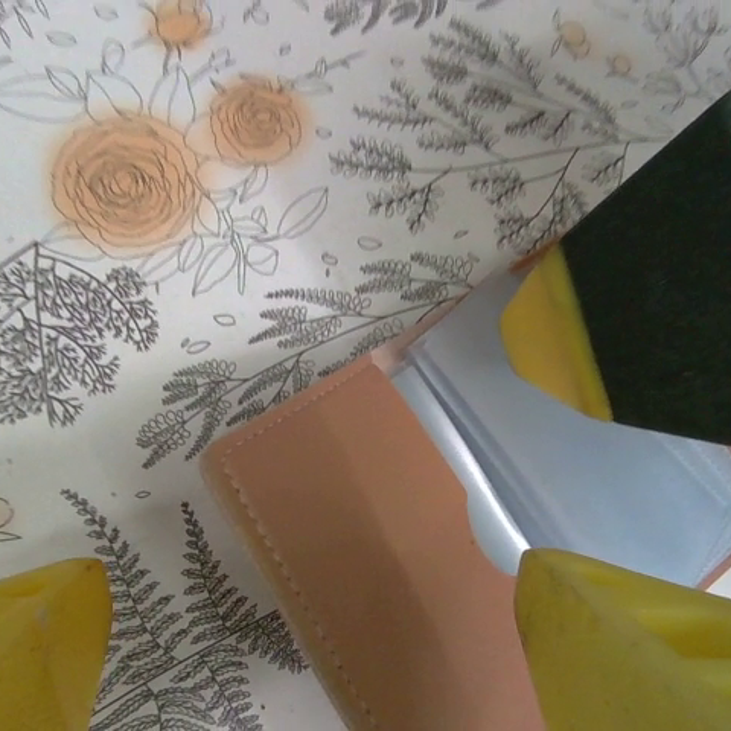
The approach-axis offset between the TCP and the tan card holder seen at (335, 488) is 3.6 centimetres.
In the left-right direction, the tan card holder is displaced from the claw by 0.5 centimetres right.
